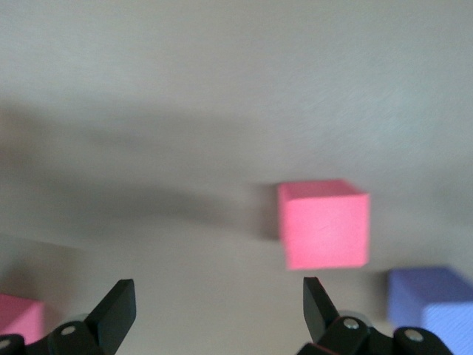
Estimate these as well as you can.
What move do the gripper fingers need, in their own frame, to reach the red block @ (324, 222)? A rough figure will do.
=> Right: 8 centimetres, up: 2 centimetres and forward: 6 centimetres.
